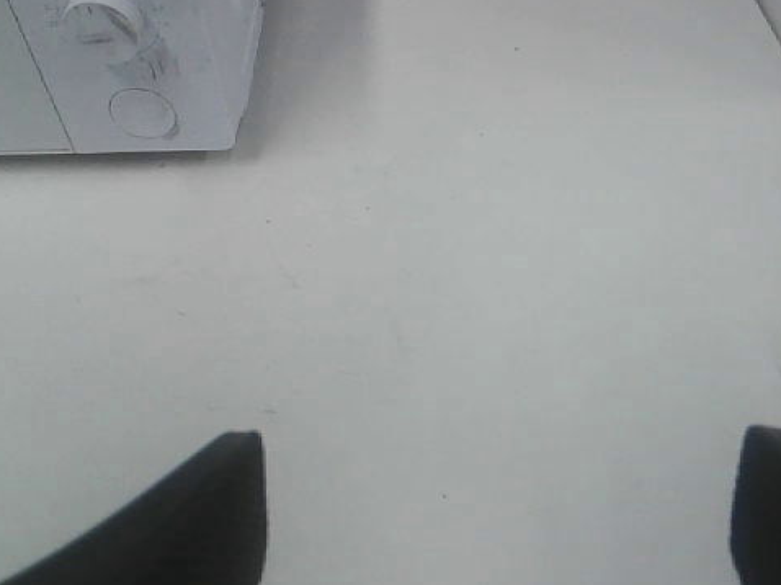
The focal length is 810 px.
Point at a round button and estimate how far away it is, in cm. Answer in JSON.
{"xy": [144, 111], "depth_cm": 47.3}
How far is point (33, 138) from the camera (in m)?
0.48
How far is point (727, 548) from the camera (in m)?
0.37
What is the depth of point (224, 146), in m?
0.50
